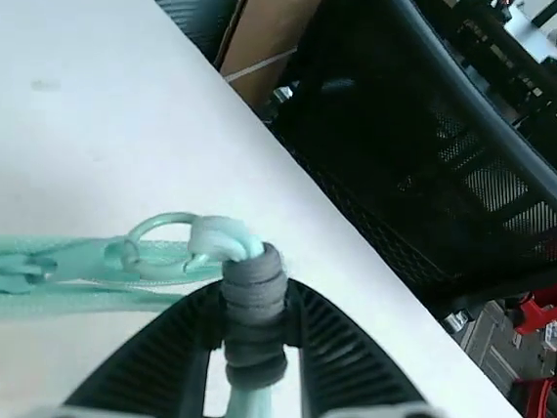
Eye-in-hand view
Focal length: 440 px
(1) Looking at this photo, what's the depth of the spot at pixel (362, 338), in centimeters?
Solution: 10.6 cm
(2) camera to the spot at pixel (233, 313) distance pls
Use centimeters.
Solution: 12.1 cm
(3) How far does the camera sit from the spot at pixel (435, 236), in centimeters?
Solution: 67.0 cm
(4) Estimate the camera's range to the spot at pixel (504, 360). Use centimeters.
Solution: 176.4 cm
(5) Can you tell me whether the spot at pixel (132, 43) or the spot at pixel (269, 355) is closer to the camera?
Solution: the spot at pixel (269, 355)
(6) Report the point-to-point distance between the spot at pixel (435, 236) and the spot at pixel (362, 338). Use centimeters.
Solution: 60.5 cm
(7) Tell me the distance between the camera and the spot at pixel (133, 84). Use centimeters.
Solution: 48.1 cm
